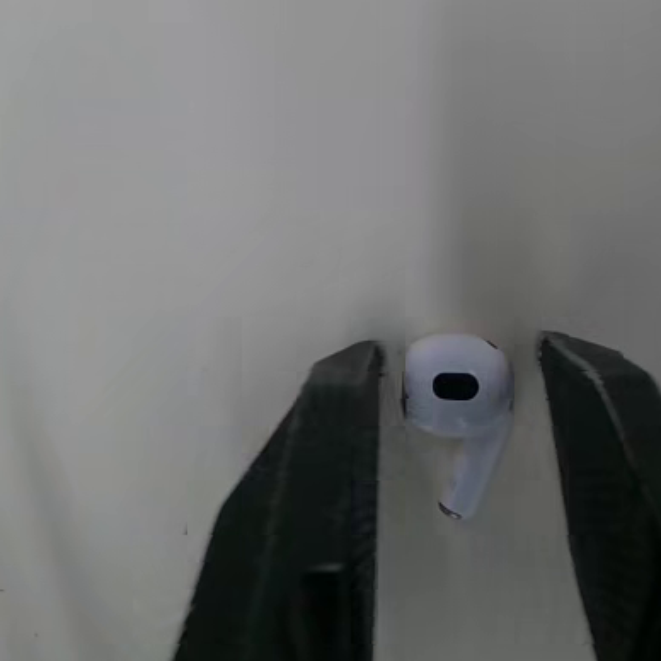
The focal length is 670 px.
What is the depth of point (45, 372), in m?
0.11
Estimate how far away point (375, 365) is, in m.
0.09
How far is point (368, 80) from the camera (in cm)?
9.4
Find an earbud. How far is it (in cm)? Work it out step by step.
Position in the image: (457, 382)
Edges: (418, 426), (510, 426)
Span in pixels = 510 − 418 = 92 px
Real span ≈ 1.4 cm
Depth = focal length × real span ÷ span in pixels = 670 × 1.4 ÷ 92 = 10.2 cm
